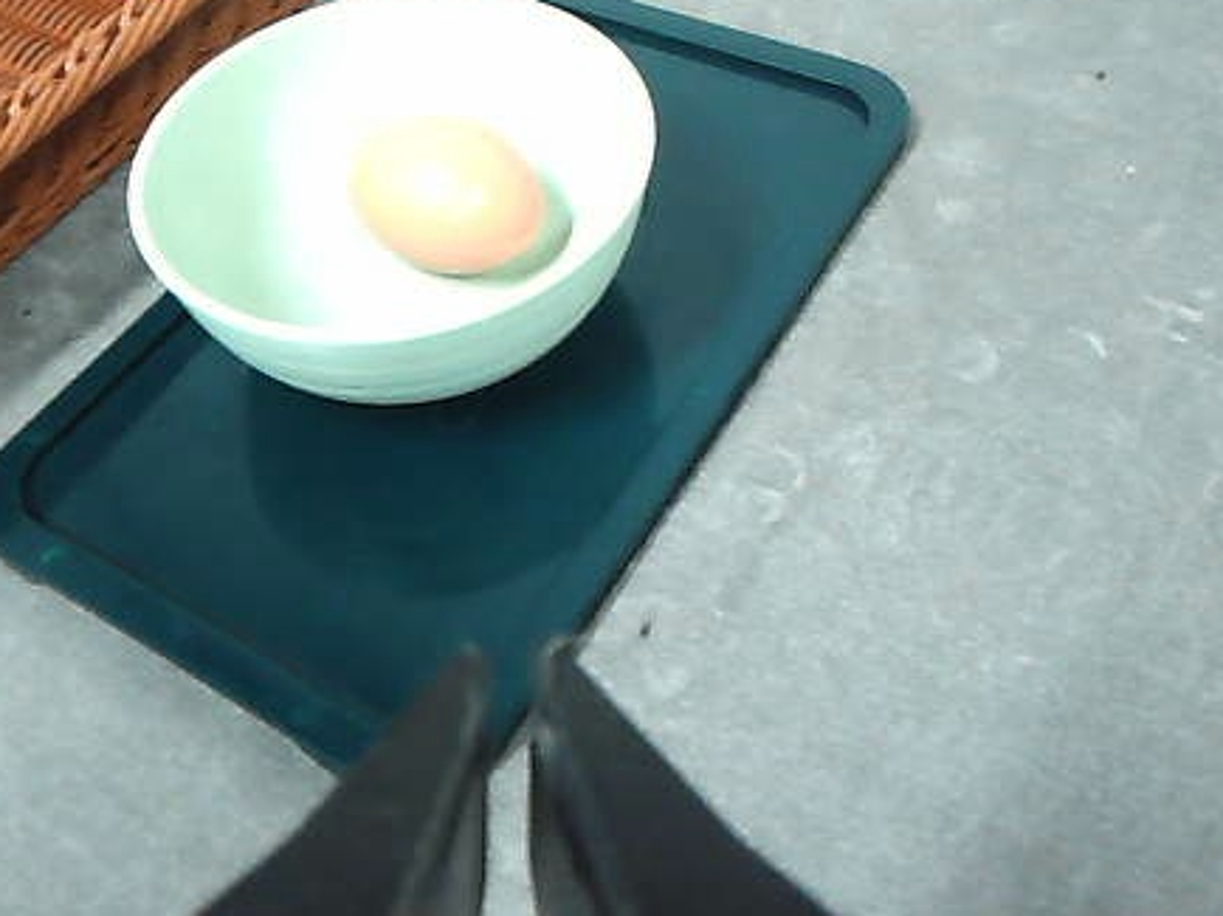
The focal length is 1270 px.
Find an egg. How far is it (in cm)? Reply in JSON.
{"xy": [452, 198], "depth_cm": 34.3}
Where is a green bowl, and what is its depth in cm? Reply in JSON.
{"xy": [286, 263], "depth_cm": 36.1}
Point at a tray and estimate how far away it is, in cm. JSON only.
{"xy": [426, 525], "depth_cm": 32.1}
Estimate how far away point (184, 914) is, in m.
0.27
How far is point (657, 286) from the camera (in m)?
0.36
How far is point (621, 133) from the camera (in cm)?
32.5
